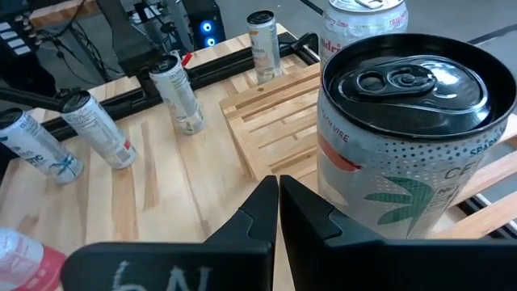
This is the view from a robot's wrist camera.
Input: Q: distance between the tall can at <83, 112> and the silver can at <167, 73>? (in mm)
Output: 145
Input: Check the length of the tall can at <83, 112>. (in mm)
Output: 159
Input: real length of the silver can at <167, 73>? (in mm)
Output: 159
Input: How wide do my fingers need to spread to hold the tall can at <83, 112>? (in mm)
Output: 54
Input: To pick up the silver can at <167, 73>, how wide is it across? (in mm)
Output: 56
